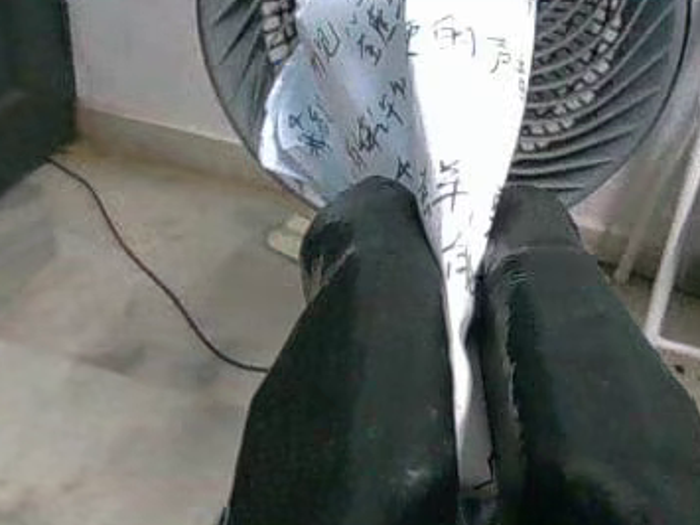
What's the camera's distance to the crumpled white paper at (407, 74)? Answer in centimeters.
9.0 centimeters
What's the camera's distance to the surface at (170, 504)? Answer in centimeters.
90.5 centimeters
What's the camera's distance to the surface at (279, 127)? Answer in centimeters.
14.8 centimeters
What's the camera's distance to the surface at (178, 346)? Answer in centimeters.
106.7 centimeters
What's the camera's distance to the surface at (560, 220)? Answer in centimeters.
8.5 centimeters
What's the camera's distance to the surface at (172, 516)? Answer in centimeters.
89.7 centimeters
